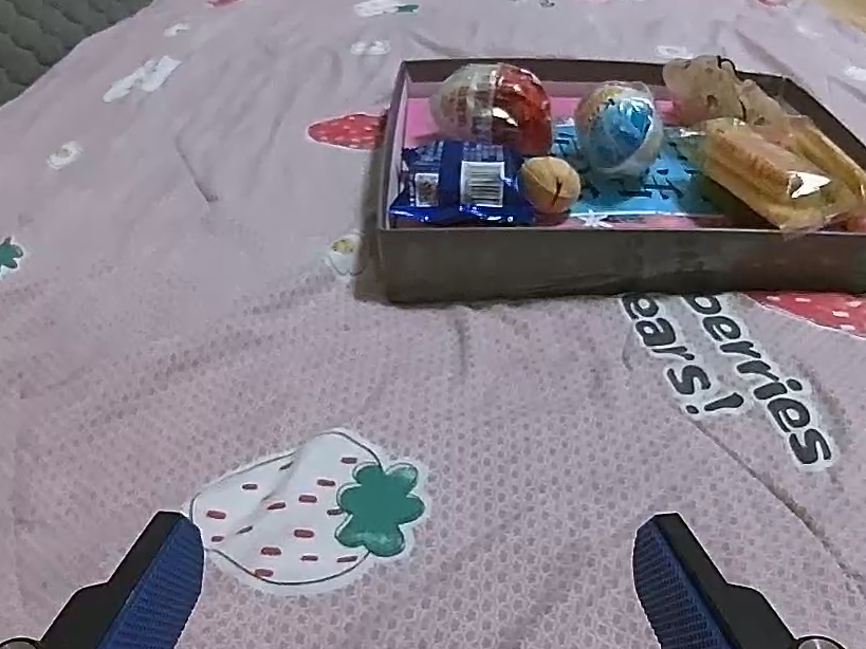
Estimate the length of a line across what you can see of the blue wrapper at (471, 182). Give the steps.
Real size ≈ 5.9 cm
Opposite edges: (401, 182), (518, 182)
Apparent size = 518 − 401 = 117 px
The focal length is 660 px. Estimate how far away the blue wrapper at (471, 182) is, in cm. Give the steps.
Depth = focal length × real size ÷ apparent size = 660 × 5.9 ÷ 117 = 33.3 cm
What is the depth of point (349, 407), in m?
0.237
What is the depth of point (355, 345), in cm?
26.7
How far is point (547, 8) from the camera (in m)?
0.623
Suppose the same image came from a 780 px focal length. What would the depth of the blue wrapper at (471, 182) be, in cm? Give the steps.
Depth = focal length × real size ÷ apparent size = 780 × 5.9 ÷ 117 = 39.3 cm
